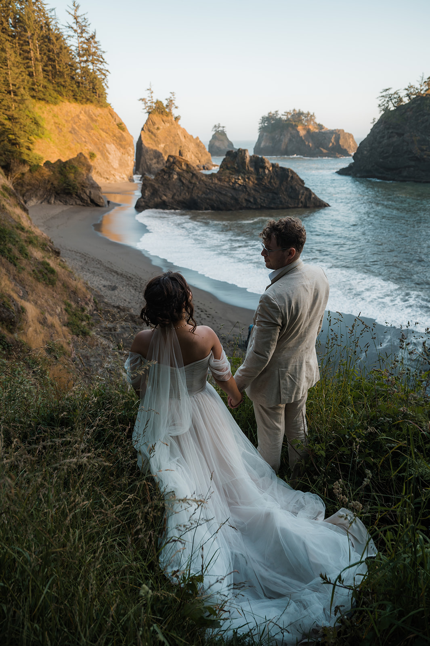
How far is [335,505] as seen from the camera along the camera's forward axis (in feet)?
7.66

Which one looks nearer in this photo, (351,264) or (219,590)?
(219,590)

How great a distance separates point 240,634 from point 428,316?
29.1ft

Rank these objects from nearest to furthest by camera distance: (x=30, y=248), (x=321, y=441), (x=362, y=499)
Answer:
(x=362, y=499) → (x=321, y=441) → (x=30, y=248)

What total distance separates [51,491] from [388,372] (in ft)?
8.39

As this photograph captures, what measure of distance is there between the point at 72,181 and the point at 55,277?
21.9m

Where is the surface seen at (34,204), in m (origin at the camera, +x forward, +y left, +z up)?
(24.56, 13.03, 8.54)

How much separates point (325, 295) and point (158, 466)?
5.43ft

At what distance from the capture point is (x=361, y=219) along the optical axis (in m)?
22.2

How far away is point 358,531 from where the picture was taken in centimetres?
199

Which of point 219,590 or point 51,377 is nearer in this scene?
point 219,590

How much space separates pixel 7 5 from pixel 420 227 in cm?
4635

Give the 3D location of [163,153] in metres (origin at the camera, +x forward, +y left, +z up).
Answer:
(56.09, 8.51, 27.94)

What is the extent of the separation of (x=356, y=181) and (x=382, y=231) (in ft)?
94.1

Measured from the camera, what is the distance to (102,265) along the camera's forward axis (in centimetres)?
1240

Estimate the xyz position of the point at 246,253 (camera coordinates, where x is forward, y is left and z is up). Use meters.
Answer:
(15.24, -1.39, 3.10)

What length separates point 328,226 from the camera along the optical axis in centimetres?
2091

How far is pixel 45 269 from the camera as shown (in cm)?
725

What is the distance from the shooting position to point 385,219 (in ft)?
72.3

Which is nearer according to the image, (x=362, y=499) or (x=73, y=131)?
(x=362, y=499)

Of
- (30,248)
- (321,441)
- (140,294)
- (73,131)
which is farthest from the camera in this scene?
(73,131)

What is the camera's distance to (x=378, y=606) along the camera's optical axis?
4.87 feet

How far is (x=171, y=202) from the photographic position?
2809 centimetres
